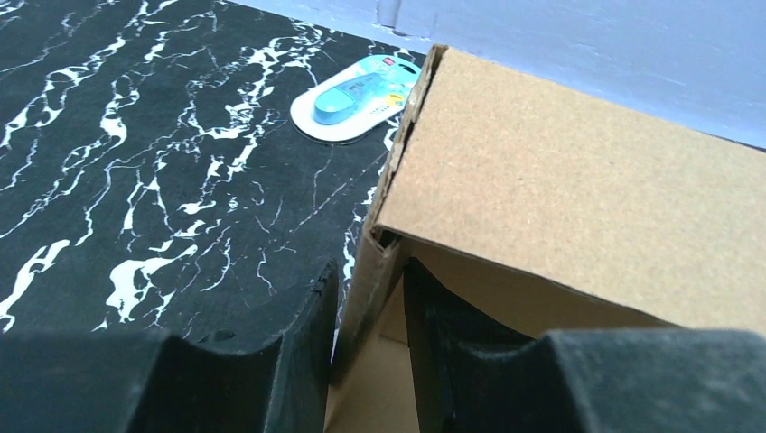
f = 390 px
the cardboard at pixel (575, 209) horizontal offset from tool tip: right: 5 cm
